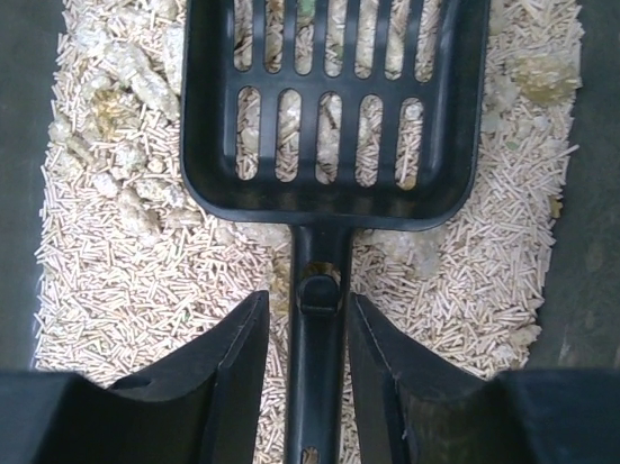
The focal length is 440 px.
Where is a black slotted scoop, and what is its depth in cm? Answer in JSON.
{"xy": [323, 214], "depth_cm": 15.2}
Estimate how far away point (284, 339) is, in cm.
18.8
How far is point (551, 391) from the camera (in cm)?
3.4
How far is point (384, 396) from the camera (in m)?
0.070
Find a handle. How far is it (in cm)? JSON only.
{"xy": [321, 247], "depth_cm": 15.5}
